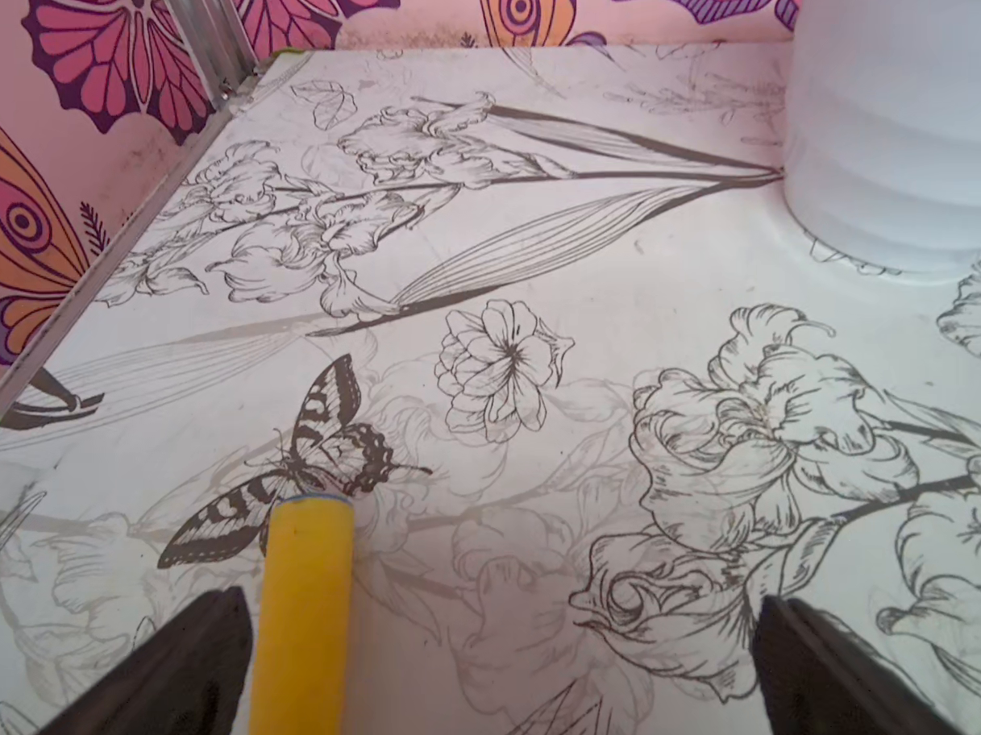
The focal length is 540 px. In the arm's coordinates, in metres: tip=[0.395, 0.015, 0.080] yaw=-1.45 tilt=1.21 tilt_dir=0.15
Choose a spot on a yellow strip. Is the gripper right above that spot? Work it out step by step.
Yellow strip: pixel (305, 640)
Going straight down, the gripper lands at: (531, 705)
Offset right in the image ~ -0.059 m
Offset up in the image ~ 0.012 m
Image right, in the arm's axes = (cos(yaw), sin(yaw)) = (cos(-1.45), sin(-1.45)) = (0.121, -0.993)
Image up, in the arm's axes = (-sin(yaw), cos(yaw)) = (0.993, 0.121)
Move = offset right * image right + offset up * image up = -0.059 * (0.121, -0.993) + 0.012 * (0.993, 0.121) = (0.005, 0.060) m
Target = tip + move = (0.395, 0.015) + (0.005, 0.060) = (0.400, 0.075) m
Distance to move = sqrt(0.005**2 + 0.060**2) = 0.060 m
Lined up (within 0.02 m)? 0.060 >= 0.02, so no
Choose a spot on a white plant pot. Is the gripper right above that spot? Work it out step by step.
White plant pot: pixel (970, 94)
Going straight down, the gripper lands at: (531, 705)
Offset right in the image ~ 0.140 m
Offset up in the image ~ 0.130 m
Image right, in the arm's axes = (cos(yaw), sin(yaw)) = (cos(-1.45), sin(-1.45)) = (0.121, -0.993)
Image up, in the arm's axes = (-sin(yaw), cos(yaw)) = (0.993, 0.121)
Move = offset right * image right + offset up * image up = 0.140 * (0.121, -0.993) + 0.130 * (0.993, 0.121) = (0.146, -0.123) m
Target = tip + move = (0.395, 0.015) + (0.146, -0.123) = (0.541, -0.108) m
Distance to move = sqrt(0.146**2 + (-0.123)**2) = 0.191 m
Lined up (within 0.02 m)? 0.191 >= 0.02, so no
